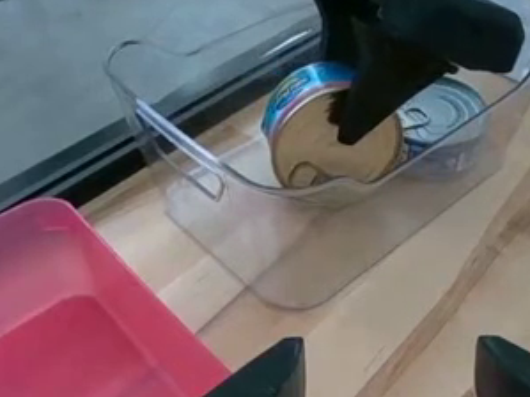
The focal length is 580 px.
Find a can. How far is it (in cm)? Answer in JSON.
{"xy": [311, 156], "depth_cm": 34.7}
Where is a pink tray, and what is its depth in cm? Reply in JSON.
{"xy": [0, 360], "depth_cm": 30.8}
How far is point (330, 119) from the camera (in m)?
0.340
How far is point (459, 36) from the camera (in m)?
0.258
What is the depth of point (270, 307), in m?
0.339
